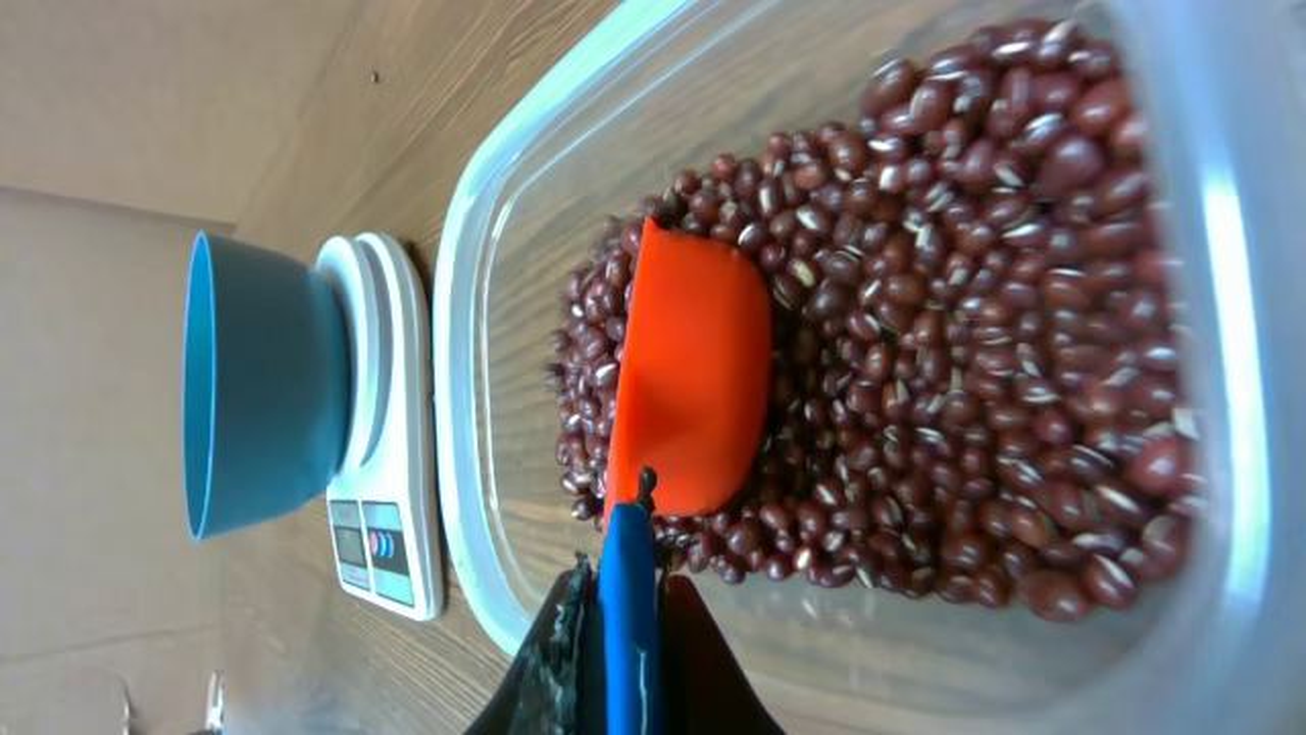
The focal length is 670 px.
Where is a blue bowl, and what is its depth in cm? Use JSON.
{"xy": [266, 370], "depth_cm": 30.8}
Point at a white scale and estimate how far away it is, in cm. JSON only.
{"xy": [382, 482], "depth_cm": 35.6}
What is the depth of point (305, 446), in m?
0.329
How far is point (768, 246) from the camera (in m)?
0.140
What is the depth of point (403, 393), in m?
0.343
